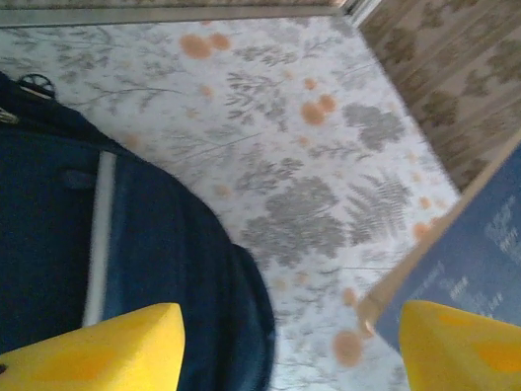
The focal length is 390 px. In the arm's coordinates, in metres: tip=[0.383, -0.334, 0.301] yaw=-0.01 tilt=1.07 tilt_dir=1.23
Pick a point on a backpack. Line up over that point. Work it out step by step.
Backpack: pixel (85, 234)
Where the gripper would land: (115, 376)
Offset right in the picture ≈ -0.048 m
Offset up in the picture ≈ 0.077 m
Picture right, in the arm's axes = (cos(yaw), sin(yaw)) = (cos(-0.01), sin(-0.01)) = (1.000, -0.010)
Picture up, in the arm's axes = (-sin(yaw), cos(yaw)) = (0.010, 1.000)
Move = offset right * picture right + offset up * picture up = -0.048 * (1.000, -0.010) + 0.077 * (0.010, 1.000) = (-0.047, 0.077) m
New position = tip + move = (0.383, -0.334) + (-0.047, 0.077) = (0.336, -0.257) m
Length of the move = sqrt((-0.047)^2 + 0.077^2) = 0.090 m
Lined up before the move (within 0.02 m)? 0.090 >= 0.02, so no
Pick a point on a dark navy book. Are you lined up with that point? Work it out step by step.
Dark navy book: pixel (514, 261)
Where the gripper would land: (115, 376)
Offset right in the picture ≈ 0.124 m
Offset up in the picture ≈ 0.036 m
Picture right, in the arm's axes = (cos(yaw), sin(yaw)) = (cos(-0.01), sin(-0.01)) = (1.000, -0.010)
Picture up, in the arm's axes = (-sin(yaw), cos(yaw)) = (0.010, 1.000)
Move = offset right * picture right + offset up * picture up = 0.124 * (1.000, -0.010) + 0.036 * (0.010, 1.000) = (0.124, 0.035) m
New position = tip + move = (0.383, -0.334) + (0.124, 0.035) = (0.507, -0.299) m
Length of the move = sqrt(0.124^2 + 0.035^2) = 0.129 m
Lined up (within 0.02 m)? 0.129 >= 0.02, so no
